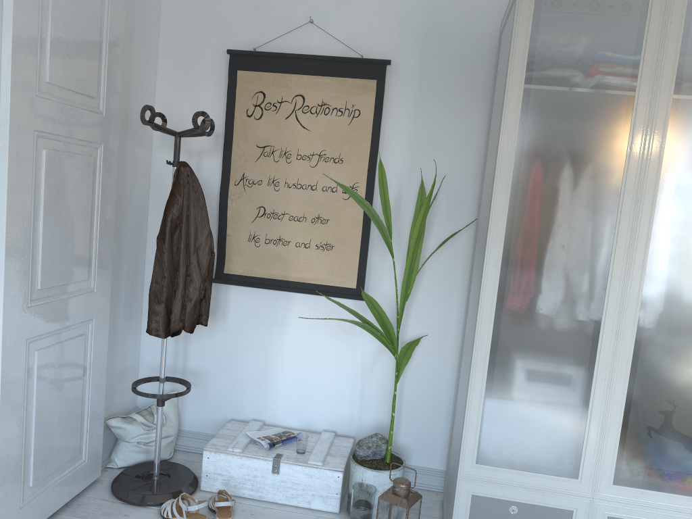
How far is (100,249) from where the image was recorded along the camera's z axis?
8.16ft

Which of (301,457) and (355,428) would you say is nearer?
(301,457)

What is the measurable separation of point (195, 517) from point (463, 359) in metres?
1.28

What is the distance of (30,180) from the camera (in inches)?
79.2

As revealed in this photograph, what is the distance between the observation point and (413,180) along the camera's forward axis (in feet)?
9.33

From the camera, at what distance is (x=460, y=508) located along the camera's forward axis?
220 cm

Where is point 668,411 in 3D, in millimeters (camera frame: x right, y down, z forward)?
(2130, 931, 3963)

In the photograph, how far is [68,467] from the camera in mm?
2451

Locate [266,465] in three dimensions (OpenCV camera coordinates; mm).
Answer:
(-351, 863, 2646)

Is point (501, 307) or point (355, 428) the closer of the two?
point (355, 428)

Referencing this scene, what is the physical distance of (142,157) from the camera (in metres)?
2.93

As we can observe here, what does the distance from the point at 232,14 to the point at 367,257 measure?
1344 millimetres

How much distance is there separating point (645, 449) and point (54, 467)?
127 inches

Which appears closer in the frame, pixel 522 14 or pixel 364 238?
pixel 522 14

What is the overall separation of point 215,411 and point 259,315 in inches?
22.3

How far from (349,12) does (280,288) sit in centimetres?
135

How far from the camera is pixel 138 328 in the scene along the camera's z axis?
3.09 metres

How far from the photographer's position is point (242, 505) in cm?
261

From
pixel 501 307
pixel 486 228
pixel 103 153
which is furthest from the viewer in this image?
pixel 501 307

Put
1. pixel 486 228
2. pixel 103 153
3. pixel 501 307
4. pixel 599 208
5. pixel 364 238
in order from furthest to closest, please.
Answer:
pixel 501 307
pixel 599 208
pixel 364 238
pixel 103 153
pixel 486 228

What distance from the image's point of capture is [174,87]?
9.74ft

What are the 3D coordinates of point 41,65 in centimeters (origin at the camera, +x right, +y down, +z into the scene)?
(-102, -69, 202)

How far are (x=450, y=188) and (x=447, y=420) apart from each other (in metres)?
1.13
